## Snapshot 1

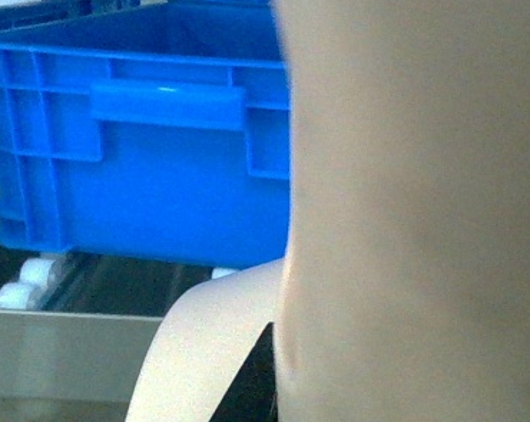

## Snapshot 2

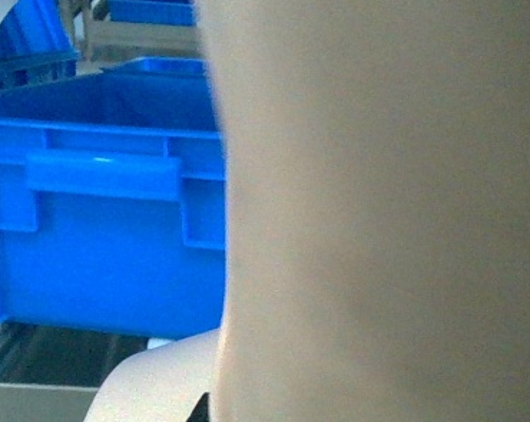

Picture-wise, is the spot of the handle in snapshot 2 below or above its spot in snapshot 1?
below

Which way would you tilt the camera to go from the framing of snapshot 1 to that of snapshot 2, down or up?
up

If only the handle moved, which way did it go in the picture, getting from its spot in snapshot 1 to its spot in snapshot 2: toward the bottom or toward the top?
toward the bottom

